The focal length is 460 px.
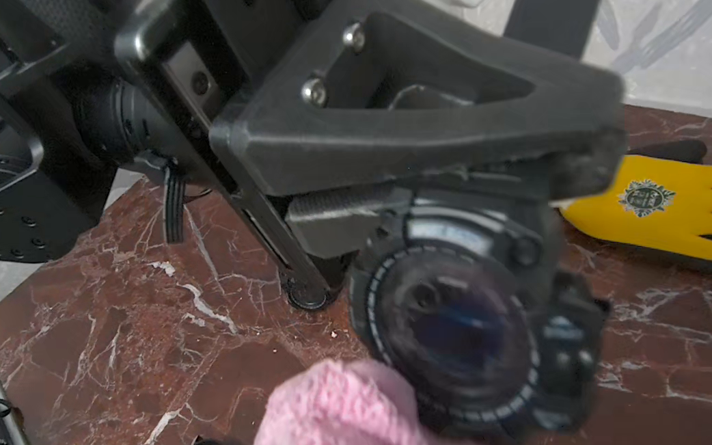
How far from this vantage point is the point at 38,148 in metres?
0.173

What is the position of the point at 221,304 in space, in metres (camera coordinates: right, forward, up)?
(-0.164, 0.534, -0.091)

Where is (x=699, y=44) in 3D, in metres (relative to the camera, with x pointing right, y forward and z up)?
(0.360, 0.549, 0.179)

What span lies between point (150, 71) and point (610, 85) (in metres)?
0.104

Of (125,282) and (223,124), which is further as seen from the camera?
(125,282)

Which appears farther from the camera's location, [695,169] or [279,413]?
[695,169]

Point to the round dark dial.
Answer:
(469,335)

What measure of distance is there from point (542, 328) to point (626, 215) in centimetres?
43.1

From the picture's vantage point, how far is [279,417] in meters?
0.078

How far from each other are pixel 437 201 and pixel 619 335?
1.263ft

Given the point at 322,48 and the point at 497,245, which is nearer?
the point at 497,245

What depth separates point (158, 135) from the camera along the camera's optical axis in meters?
0.154

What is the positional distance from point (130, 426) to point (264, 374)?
152mm

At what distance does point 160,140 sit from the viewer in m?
0.154

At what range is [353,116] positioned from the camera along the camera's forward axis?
0.108 m

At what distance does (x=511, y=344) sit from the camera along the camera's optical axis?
0.312 ft

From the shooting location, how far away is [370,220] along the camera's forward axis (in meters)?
0.122

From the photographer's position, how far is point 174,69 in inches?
4.48
